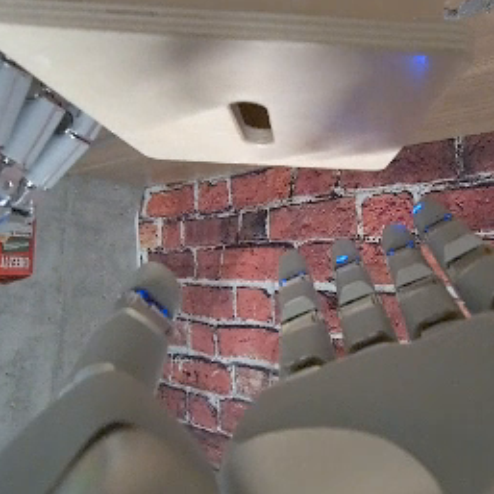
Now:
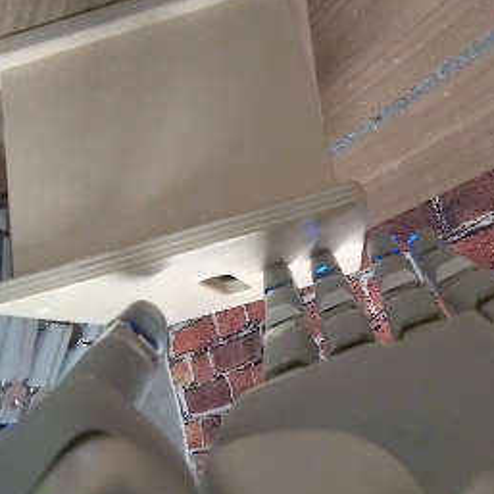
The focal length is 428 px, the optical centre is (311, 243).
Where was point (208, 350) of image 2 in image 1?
[182, 221]
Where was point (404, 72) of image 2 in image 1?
out of view
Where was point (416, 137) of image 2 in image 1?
[478, 54]
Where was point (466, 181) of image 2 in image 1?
out of view
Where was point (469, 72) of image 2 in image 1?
out of view
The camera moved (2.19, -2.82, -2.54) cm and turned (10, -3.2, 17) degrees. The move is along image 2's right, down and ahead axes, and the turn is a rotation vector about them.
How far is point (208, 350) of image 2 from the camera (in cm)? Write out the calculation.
Match in image 1: (182, 221)
Lens distortion: small, but non-square pixels can throw off triangulation
Estimated depth ≈ 99.5 cm
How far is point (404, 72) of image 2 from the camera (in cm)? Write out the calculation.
Match in image 1: out of view, so can't triangulate
Estimated depth ≈ 29.2 cm
